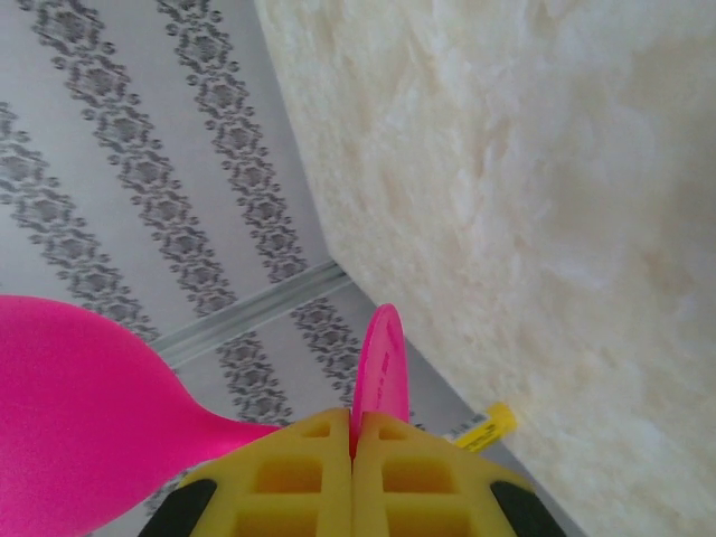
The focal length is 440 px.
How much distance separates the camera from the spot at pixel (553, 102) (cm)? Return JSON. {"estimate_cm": 19.5}
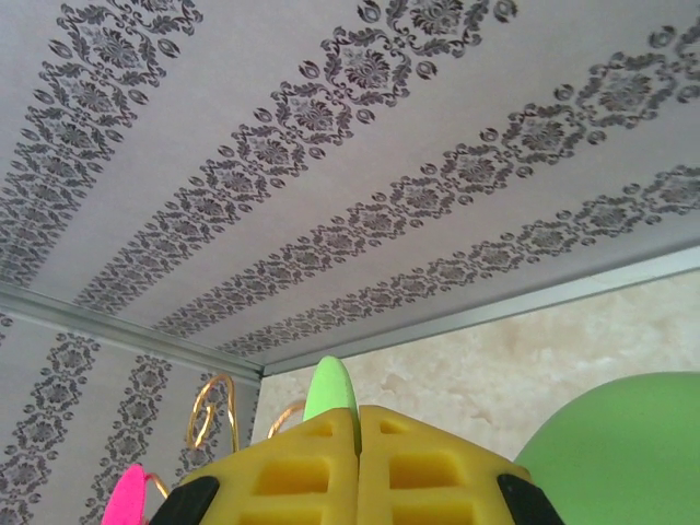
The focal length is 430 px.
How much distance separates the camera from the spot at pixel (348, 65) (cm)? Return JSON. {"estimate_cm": 29.7}
